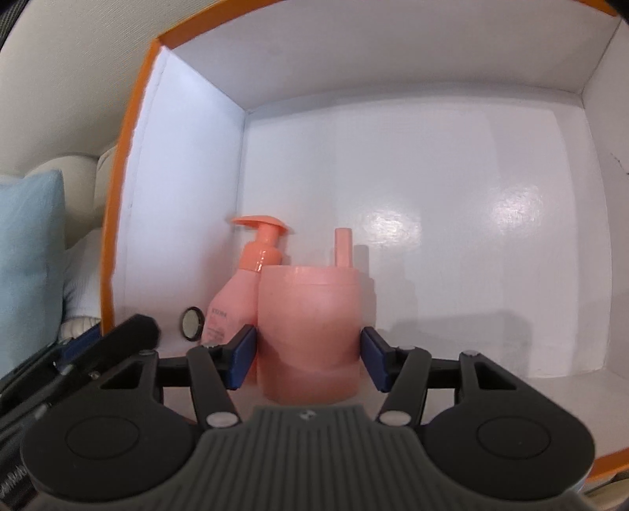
Please verify whether the lens is less than 8.2 cm from pixel 525,335.
A: Yes
B: No
Answer: B
Taking 6 cm as the threshold, is pixel 513,356 beyond it from the camera?
A: Yes
B: No
Answer: A
Tell me: pixel 570,269 or pixel 367,89, which is nearer the camera?
A: pixel 570,269
B: pixel 367,89
Answer: A
Give me the depth of pixel 507,290.
A: 14.1 cm
B: 20.6 cm
C: 29.9 cm
D: 43.6 cm
Answer: A
Need the closer of pixel 96,204 and pixel 321,98 to the camera.
A: pixel 96,204
B: pixel 321,98
Answer: B
